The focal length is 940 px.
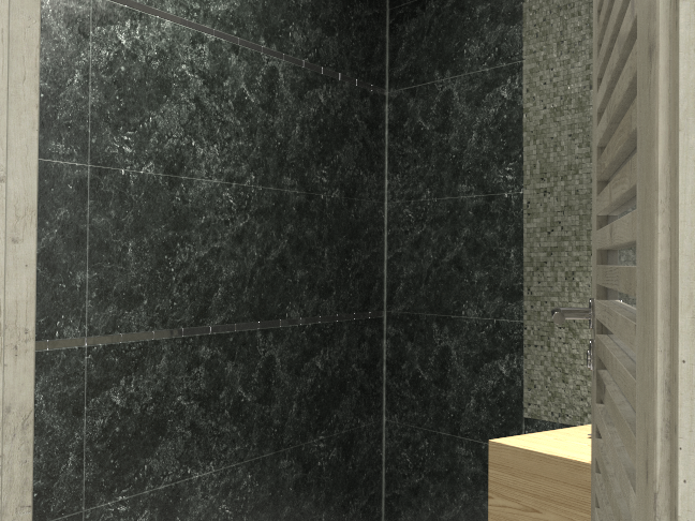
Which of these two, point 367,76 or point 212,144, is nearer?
point 212,144

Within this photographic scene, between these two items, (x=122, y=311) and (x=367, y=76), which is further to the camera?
(x=367, y=76)

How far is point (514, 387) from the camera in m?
3.96

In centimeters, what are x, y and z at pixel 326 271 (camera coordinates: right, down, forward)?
(-9, 5, 433)

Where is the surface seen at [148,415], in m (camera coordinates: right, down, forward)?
(-0.67, 0.53, 3.38)

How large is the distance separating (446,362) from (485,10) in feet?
5.32

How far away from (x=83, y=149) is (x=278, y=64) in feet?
3.72

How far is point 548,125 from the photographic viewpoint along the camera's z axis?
3.78 meters

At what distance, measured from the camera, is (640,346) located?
38.7 inches

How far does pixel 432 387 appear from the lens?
445 centimetres

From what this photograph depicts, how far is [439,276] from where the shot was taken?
4.41 metres

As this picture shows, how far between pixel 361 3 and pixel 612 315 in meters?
3.51

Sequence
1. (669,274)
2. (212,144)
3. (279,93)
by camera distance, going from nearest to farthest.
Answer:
(669,274)
(212,144)
(279,93)

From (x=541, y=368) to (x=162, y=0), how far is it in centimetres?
202

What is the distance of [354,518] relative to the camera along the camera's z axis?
4.55 meters

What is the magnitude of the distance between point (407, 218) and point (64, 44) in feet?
6.59

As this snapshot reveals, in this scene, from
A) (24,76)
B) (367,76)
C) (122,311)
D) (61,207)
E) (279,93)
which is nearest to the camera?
(24,76)

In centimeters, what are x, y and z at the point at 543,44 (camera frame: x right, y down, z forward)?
(81, -90, 381)

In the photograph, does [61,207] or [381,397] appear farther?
[381,397]

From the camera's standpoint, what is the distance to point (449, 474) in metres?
4.33

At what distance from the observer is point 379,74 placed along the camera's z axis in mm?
4725

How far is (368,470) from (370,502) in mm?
165

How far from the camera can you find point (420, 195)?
14.9 feet
